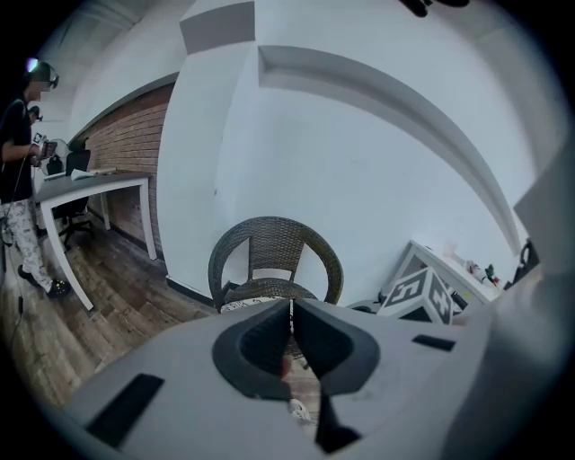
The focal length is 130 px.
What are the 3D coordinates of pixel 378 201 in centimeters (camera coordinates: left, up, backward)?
(-49.5, 15.4, -65.9)

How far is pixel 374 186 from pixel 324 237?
15.41 inches

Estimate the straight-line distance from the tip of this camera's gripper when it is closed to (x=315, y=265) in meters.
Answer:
0.72

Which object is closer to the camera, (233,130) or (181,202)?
(233,130)

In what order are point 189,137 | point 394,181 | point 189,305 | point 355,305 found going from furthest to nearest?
point 189,305 → point 394,181 → point 189,137 → point 355,305

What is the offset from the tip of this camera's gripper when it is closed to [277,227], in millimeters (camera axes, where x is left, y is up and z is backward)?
(65, 62, -552)

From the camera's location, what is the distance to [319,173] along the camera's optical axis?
644mm

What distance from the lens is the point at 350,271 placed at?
819mm

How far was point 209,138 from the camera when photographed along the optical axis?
0.46 metres

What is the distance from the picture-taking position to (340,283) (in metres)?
0.56

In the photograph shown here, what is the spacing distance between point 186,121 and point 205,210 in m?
0.44

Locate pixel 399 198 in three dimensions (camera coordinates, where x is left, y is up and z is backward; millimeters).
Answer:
(-631, 180, -637)

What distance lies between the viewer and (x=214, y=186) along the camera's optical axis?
0.53 metres

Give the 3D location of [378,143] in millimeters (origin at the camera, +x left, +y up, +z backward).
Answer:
(-467, 449, -556)

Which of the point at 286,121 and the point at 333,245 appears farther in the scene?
the point at 333,245

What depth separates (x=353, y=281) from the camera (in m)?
0.84

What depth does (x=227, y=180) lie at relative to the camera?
594mm

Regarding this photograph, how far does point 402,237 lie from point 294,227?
701 mm

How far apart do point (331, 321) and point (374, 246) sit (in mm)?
845

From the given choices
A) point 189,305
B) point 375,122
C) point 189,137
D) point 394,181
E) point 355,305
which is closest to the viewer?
point 355,305

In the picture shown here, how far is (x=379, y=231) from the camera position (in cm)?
71.3

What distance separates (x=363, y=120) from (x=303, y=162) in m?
0.39

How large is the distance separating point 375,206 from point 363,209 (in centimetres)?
7.3

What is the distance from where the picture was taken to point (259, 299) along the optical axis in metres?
0.52

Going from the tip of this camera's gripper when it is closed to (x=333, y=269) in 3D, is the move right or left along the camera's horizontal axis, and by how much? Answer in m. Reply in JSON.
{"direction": "right", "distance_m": 0.203}

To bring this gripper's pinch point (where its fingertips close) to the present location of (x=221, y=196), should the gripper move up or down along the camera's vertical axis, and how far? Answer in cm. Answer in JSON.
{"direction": "up", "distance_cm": 20.9}

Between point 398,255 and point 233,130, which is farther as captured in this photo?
point 398,255
